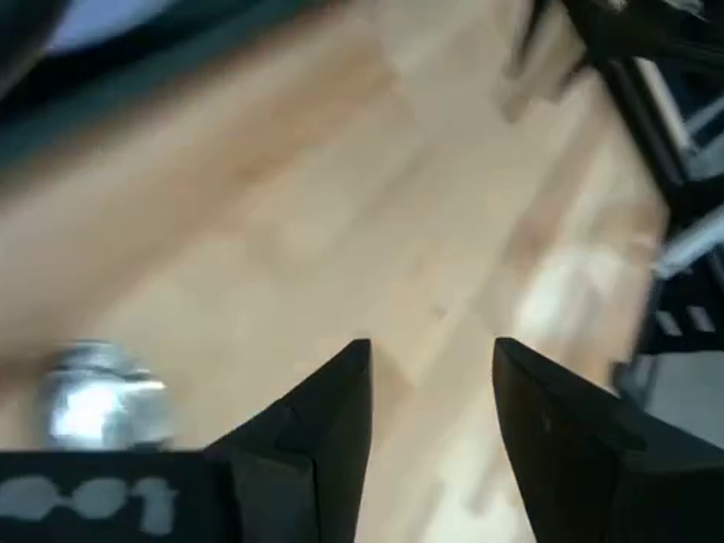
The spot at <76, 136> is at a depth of 7.7 inches.
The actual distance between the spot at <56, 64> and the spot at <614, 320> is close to 17.4 inches.
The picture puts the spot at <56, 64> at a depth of 7.3 inches.
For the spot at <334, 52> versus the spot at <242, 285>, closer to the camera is the spot at <242, 285>.
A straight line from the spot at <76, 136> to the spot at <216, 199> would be 2.3 inches long.
